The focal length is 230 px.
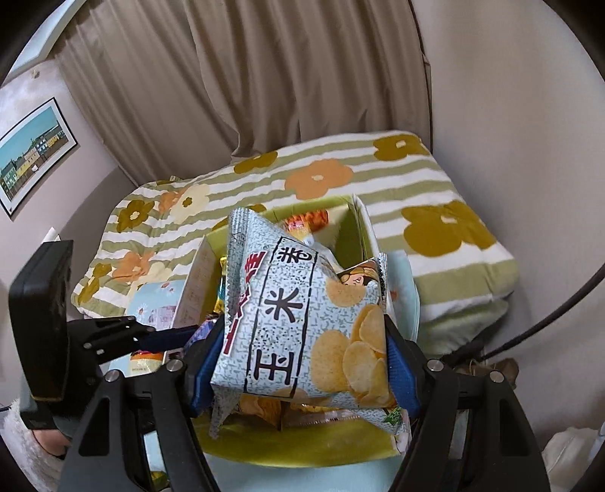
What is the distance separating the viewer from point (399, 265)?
0.354 meters

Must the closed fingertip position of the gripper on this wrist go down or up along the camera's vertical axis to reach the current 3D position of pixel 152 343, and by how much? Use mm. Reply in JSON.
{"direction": "down", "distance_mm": 31}

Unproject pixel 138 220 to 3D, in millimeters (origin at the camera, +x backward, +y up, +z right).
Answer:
(-1140, 235, -1002)

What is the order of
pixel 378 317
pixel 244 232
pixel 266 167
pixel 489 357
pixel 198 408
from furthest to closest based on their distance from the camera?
pixel 266 167
pixel 489 357
pixel 244 232
pixel 378 317
pixel 198 408

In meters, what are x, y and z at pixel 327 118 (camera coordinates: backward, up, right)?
(-1.156, 0.810, 0.138)

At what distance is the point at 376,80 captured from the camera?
0.919 meters

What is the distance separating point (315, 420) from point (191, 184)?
1.501 metres

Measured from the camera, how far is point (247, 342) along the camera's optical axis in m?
0.079

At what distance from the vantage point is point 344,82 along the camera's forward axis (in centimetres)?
96.3

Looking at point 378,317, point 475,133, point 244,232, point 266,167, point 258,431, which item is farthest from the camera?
point 266,167

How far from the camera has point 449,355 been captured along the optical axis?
0.578m

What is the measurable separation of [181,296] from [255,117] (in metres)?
1.239

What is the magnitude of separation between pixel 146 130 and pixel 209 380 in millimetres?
1861

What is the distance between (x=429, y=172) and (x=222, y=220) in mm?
858

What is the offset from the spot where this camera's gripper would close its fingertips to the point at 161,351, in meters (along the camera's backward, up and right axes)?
(-0.024, -0.039, -0.118)

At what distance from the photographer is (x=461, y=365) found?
1.845 feet

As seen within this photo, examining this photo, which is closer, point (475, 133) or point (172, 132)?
point (475, 133)

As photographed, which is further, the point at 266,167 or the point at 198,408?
the point at 266,167

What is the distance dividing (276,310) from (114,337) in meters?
0.151

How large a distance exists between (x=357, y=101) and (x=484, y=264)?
112.4 cm

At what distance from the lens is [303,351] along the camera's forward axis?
0.079 m

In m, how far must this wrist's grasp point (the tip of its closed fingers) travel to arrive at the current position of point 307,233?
0.145

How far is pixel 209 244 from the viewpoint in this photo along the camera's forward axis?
0.357 metres

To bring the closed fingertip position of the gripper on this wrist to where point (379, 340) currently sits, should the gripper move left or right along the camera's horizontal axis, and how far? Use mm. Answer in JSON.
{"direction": "right", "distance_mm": 28}

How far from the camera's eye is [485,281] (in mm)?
399

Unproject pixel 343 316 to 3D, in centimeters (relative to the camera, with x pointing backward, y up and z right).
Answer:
(-8.4, -2.1, 1.5)

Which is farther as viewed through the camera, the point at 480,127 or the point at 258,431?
the point at 480,127
